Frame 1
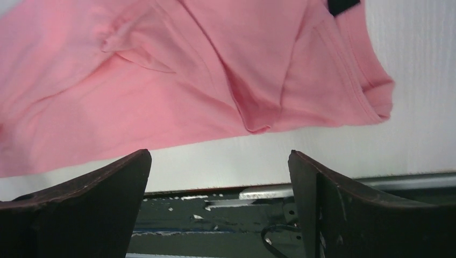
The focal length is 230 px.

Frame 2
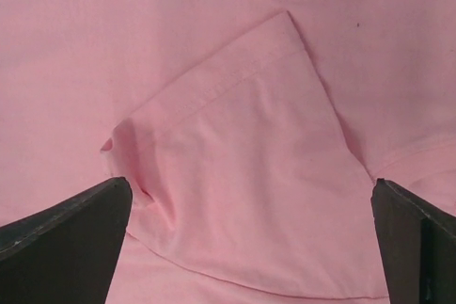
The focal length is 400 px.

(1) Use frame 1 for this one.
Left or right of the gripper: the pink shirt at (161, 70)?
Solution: left
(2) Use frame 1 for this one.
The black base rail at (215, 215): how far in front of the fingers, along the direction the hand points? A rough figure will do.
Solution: 0.03 metres
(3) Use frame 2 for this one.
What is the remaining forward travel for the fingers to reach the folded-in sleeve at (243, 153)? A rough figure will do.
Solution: 0.08 metres
